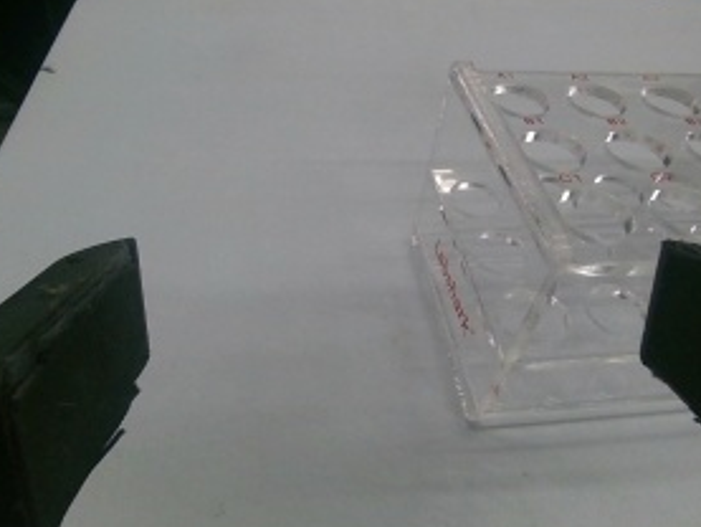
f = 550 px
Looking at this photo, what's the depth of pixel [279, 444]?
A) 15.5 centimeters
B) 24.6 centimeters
A

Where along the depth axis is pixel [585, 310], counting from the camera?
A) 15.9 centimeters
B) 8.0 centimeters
A

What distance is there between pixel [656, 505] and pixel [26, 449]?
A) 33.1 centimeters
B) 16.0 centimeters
B

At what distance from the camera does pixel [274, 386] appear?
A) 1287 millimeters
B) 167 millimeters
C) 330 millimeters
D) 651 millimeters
B

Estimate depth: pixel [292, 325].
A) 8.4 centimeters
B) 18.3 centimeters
B

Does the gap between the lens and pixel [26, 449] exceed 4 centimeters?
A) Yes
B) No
A

